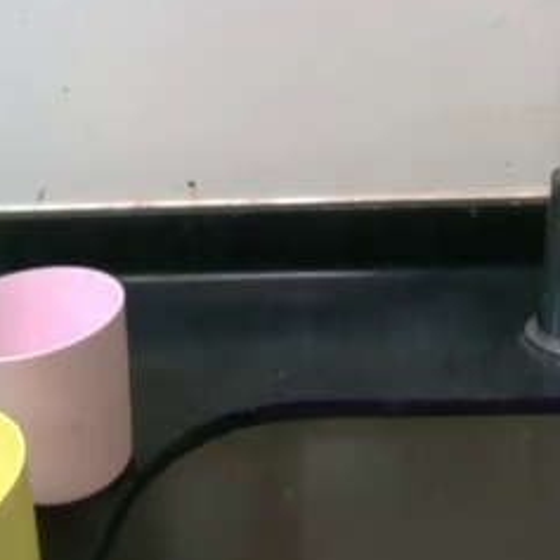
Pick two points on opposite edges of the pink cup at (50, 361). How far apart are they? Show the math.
Actual span ≈ 10.0 cm
Endpoints: (7, 276), (110, 481)
Apparent span = √((110 − 7)² + (481 − 276)²) = 229 px
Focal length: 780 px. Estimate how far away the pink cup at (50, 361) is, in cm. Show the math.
Distance = focal length × actual span ÷ apparent span = 780 × 10.0 ÷ 229 = 34.1 cm
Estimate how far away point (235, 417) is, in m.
0.374
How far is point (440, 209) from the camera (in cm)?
47.8
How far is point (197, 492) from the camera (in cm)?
35.9
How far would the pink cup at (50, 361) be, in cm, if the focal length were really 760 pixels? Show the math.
Distance = focal length × actual span ÷ apparent span = 760 × 10.0 ÷ 229 = 33.2 cm
